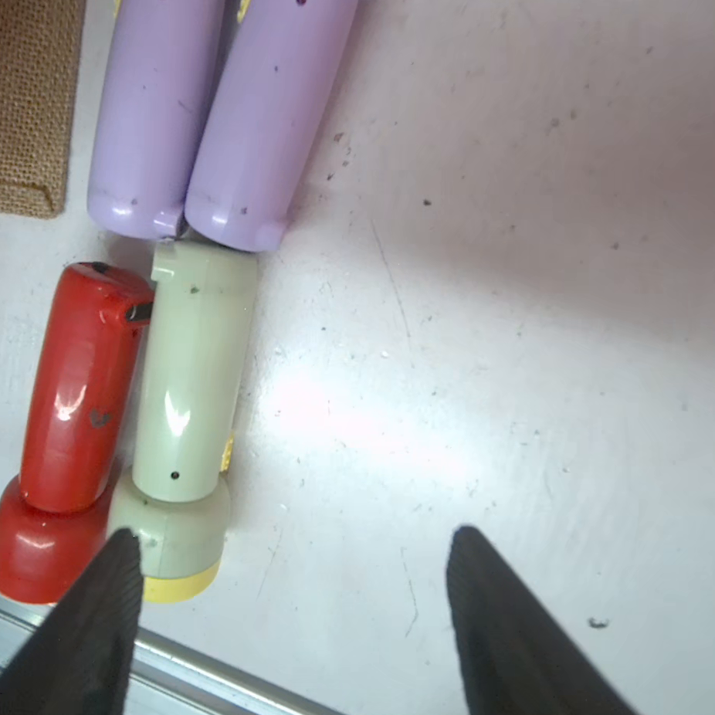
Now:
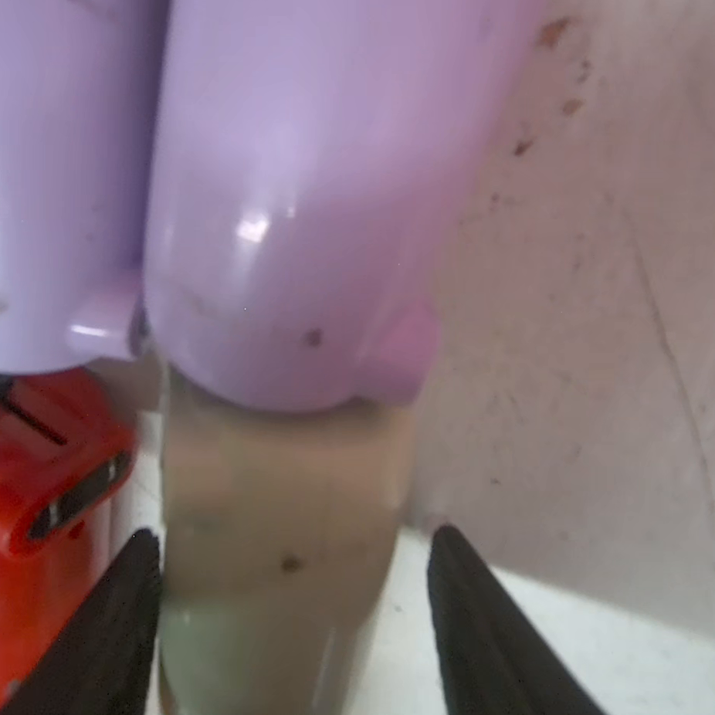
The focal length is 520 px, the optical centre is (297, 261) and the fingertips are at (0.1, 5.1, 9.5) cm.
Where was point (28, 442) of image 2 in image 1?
[117, 284]
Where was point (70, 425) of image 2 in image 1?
[133, 285]
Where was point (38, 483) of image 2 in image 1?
[129, 296]
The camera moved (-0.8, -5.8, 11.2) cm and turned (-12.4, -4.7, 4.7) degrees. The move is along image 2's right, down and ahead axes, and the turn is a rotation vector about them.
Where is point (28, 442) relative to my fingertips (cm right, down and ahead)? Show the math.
In image 1: (117, 284)
Lens distortion: small
Without the rotation = (117, 284) rotated by (12.4, 4.7, -4.7) degrees = (160, 184)
Disparity in y = 184 - 442 = -258 px
Pixels from centre = 184 - 261 = -77 px
Depth = (focal length * move down - pixels from centre * move ahead) / disparity = (520 * (-5.8) - (-77) * 11.2) / (-258) = (-3016 - (-862.4)) / (-258) = -2153.6 / (-258) = 8.3 cm
Right of the camera: about -4.3 cm
Down from the camera: about 2.7 cm
From the fingertips = (right, down, depth) - fingertips = (-4.3, 2.7, 8.3) - (0.1, 5.1, 9.5) = (-4.4, -2.4, -1.2) cm
Between the fingers? no
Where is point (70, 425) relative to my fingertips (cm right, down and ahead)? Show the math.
In image 1: (133, 285)
Lens distortion: small
Without the rotation = (133, 285) rotated by (12.4, 4.7, -4.7) degrees = (175, 184)
Disparity in y = 184 - 425 = -241 px
Pixels from centre = 184 - 261 = -77 px
Depth = (focal length * move down - pixels from centre * move ahead) / disparity = (520 * (-5.8) - (-77) * 11.2) / (-241) = (-3016 - (-862.4)) / (-241) = -2153.6 / (-241) = 8.9 cm
Right of the camera: about -3.9 cm
Down from the camera: about 2.6 cm
From the fingertips = (right, down, depth) - fingertips = (-3.9, 2.6, 8.9) - (0.1, 5.1, 9.5) = (-4.0, -2.5, -0.6) cm
Between the fingers? no
